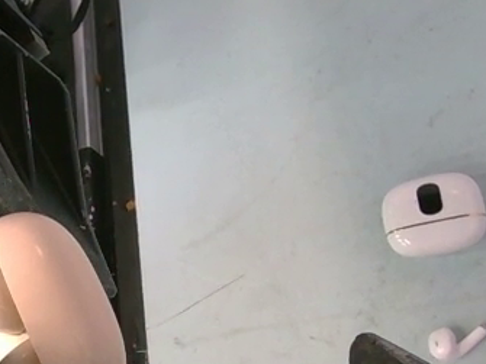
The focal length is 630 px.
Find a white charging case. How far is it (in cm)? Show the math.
Location: (433, 205)
Endpoints: (426, 177), (441, 252)
Apparent size = sqrt((441 - 426)^2 + (252 - 177)^2) = 76 px
Actual size: about 4.3 cm
Distance = focal length * actual size / apparent size = 630 * 4.3 / 76 = 35.6 cm
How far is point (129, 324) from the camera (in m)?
0.443
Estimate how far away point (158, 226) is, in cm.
44.2
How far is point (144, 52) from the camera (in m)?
0.482
